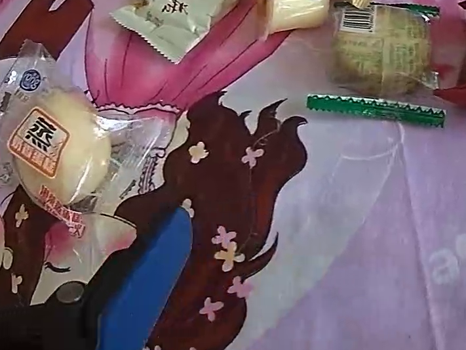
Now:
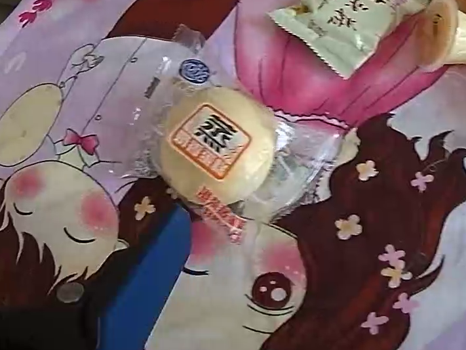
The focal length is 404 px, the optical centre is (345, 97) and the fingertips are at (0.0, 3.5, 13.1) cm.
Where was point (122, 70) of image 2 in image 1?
out of view
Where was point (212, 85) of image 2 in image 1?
[42, 90]
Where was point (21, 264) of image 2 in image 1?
out of view
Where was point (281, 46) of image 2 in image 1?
[124, 43]
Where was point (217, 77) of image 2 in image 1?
[46, 82]
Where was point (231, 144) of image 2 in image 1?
[54, 141]
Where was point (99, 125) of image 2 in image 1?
out of view
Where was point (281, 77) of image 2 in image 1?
[122, 73]
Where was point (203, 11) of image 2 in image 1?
[63, 23]
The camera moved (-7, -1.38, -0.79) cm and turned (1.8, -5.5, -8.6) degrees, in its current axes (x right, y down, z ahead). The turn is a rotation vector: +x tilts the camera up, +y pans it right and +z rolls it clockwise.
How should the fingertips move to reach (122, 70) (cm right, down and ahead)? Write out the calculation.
Same point in image 1: out of view, so can't triangulate
Estimated depth ≈ 22.7 cm
Right of the camera ≈ -14.1 cm
Down from the camera ≈ -1.7 cm
From the fingertips = (right, down, depth) − fingertips = (-14.1, -1.7, 22.7) − (0.0, 3.5, 13.1) = (-14.1, -5.2, 9.6) cm
Between the fingers? no
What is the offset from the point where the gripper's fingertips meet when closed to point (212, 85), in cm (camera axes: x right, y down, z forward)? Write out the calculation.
Same point in image 1: (42, 90)
Lens distortion: too large to triangulate
Estimated depth ≈ 17.8 cm
Right of the camera ≈ -6.1 cm
Down from the camera ≈ -0.5 cm
From the fingertips = (right, down, depth) − fingertips = (-6.1, -0.5, 17.8) − (0.0, 3.5, 13.1) = (-6.1, -4.0, 4.7) cm
Between the fingers? no
